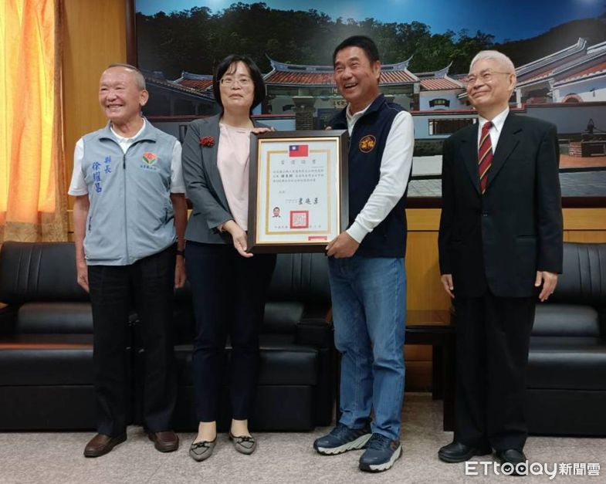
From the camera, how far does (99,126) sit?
11.2ft

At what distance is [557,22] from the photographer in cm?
312

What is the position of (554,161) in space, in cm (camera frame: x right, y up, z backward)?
(90, 29, -204)

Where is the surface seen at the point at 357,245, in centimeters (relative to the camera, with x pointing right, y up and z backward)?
(20, -1, -208)

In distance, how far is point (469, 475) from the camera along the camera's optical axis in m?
2.10

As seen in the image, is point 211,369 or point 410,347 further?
point 410,347

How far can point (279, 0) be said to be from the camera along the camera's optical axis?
3.24 meters

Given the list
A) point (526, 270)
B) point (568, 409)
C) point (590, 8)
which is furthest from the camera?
point (590, 8)

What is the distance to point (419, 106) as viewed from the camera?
10.5 ft

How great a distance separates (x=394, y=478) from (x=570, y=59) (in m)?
2.43

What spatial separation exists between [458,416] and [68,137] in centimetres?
267

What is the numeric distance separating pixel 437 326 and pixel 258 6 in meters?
2.03

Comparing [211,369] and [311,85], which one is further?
[311,85]

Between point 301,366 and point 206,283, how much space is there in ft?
1.98

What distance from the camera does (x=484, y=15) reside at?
10.3 ft

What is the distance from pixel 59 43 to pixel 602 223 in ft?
10.6

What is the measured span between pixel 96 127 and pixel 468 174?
229cm

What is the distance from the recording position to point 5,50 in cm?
315

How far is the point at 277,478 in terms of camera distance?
6.85ft

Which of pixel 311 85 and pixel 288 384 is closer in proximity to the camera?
pixel 288 384

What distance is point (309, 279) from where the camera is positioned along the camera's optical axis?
9.70 feet

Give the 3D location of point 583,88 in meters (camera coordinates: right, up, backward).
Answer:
(1.53, 0.84, -3.14)

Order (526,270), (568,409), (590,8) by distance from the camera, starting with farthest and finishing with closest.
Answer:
(590,8)
(568,409)
(526,270)
